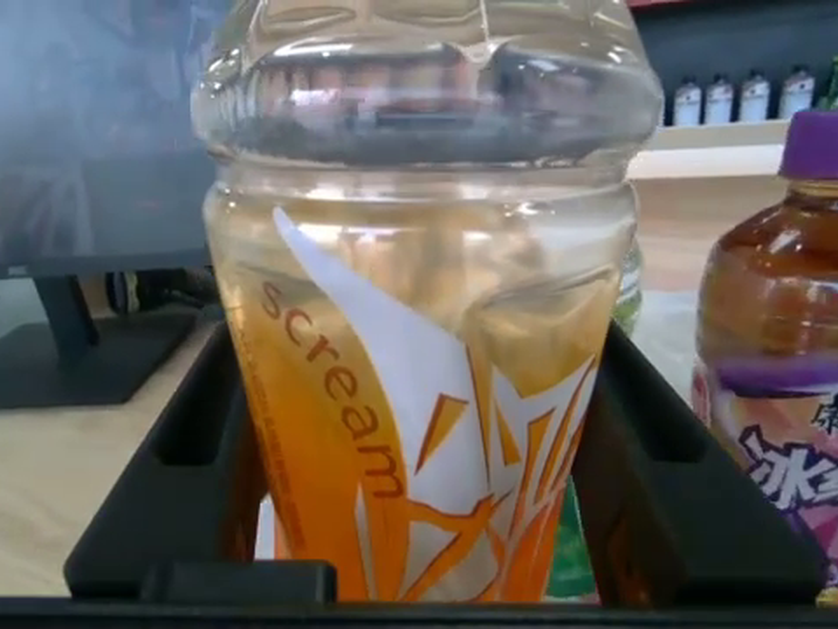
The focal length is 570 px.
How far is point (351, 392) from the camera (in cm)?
7.4
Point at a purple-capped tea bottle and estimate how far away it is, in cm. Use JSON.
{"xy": [824, 350], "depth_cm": 15.2}
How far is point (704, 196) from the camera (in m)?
0.46
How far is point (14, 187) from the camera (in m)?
0.53
